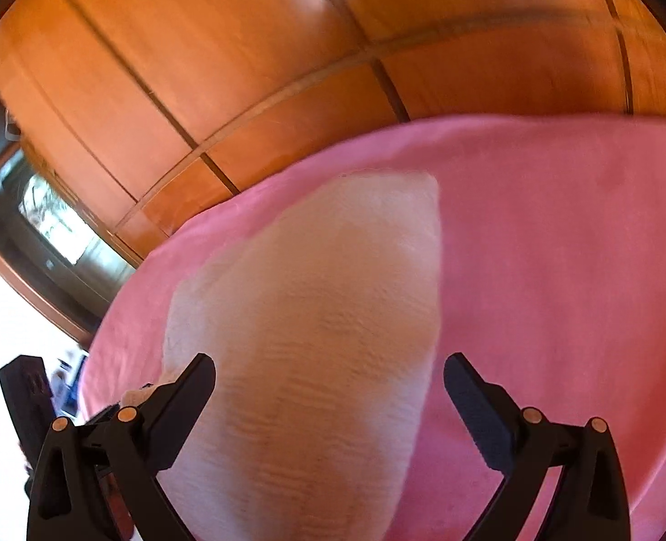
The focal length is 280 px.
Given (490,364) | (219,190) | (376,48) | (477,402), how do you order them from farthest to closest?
(219,190), (376,48), (490,364), (477,402)

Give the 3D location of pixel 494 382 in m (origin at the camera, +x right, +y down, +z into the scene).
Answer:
(0.089, 0.060, 0.126)

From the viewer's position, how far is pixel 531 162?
0.678 feet

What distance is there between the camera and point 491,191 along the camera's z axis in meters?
0.21

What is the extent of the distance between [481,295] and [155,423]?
18.1 cm

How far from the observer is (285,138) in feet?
1.52

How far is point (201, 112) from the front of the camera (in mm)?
419

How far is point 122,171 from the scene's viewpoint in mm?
516

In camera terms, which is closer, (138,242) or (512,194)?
(512,194)

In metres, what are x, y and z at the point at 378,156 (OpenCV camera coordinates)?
(0.061, -0.152, 0.352)

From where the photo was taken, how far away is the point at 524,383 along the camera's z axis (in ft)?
0.38

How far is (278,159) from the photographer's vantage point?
1.628 feet

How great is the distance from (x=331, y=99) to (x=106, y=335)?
0.69 metres

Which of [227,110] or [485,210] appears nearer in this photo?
[485,210]

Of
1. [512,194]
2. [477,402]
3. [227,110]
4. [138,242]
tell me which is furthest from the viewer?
[138,242]

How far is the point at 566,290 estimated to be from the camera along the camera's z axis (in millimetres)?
128

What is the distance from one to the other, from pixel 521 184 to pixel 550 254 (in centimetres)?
8.2

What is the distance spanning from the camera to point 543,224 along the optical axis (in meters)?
0.16

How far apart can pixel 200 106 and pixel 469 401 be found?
55.7cm

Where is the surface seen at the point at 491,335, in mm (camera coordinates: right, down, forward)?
(93, 38, 143)

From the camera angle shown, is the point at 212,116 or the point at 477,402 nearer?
the point at 477,402

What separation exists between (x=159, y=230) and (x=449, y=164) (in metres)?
0.73

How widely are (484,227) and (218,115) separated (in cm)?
47.2
